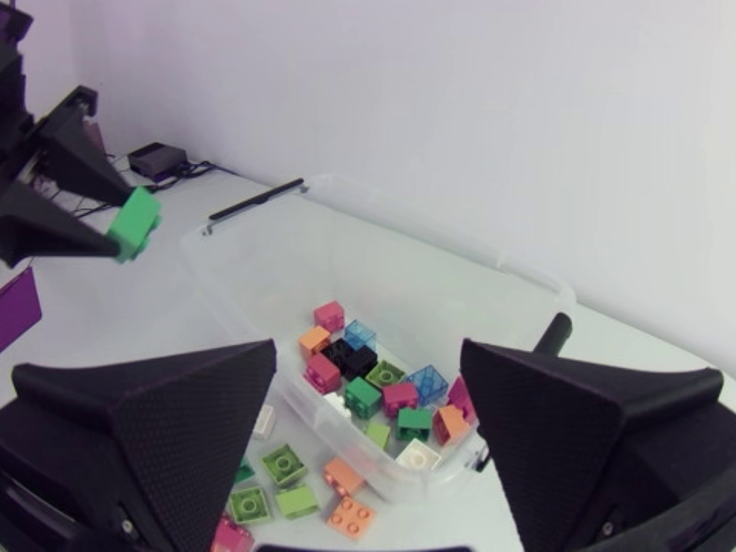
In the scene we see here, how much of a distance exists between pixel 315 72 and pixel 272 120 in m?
0.163

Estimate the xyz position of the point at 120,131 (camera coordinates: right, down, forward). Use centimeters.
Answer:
(-116.3, -65.8, 122.3)

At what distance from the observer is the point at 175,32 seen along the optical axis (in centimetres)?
66.3

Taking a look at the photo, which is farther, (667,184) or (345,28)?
(345,28)

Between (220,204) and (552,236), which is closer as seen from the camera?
(552,236)

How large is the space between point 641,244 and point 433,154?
335 mm

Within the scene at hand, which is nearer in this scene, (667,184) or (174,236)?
(667,184)

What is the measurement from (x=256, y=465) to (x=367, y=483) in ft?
0.350

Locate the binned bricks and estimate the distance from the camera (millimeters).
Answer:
(373, 376), 352 millimeters

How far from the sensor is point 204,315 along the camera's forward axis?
446mm

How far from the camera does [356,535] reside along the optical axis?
0.227m

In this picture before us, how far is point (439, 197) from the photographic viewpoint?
529mm

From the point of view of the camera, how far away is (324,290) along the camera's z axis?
0.427 meters

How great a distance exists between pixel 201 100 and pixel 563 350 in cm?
94.4

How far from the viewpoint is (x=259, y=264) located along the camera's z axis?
1.137ft

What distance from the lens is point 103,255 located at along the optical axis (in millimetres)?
146

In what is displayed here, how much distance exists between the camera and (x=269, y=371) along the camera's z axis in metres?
0.102

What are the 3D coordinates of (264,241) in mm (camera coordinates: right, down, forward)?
(-104, -34, 339)
